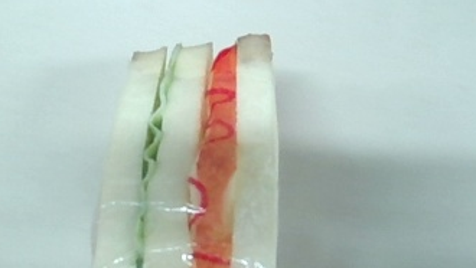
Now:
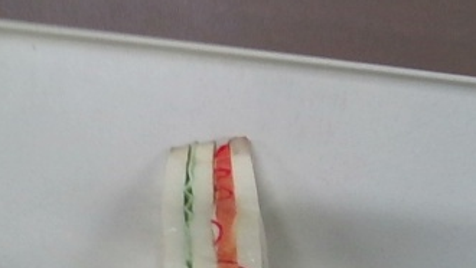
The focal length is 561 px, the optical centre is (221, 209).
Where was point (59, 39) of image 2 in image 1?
out of view
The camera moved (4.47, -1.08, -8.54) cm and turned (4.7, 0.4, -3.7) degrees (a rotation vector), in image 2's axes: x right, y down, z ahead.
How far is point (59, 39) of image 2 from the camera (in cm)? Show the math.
Match in image 1: out of view, so can't triangulate
Depth ~ 31.4 cm
